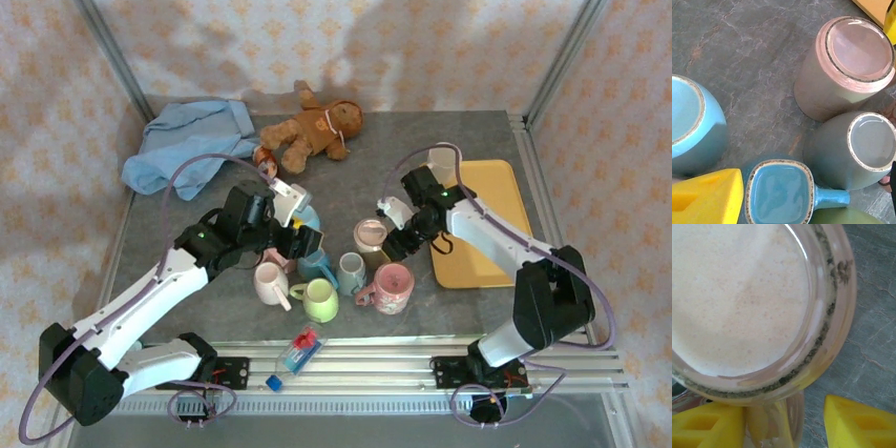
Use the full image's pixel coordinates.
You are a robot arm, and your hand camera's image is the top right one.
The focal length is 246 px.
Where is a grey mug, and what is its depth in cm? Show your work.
Position in the image: (865, 147)
Edges: (833, 118), (873, 183)
Span in the image = sqrt((873 - 833)^2 + (183 - 118)^2) = 76 px
True span: about 6.9 cm
Depth = focal length * true span / span in the image = 246 * 6.9 / 76 = 22.3 cm
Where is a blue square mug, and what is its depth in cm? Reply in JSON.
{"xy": [779, 195], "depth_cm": 17.6}
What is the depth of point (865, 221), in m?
0.203
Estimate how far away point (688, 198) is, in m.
0.071
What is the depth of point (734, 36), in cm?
33.4
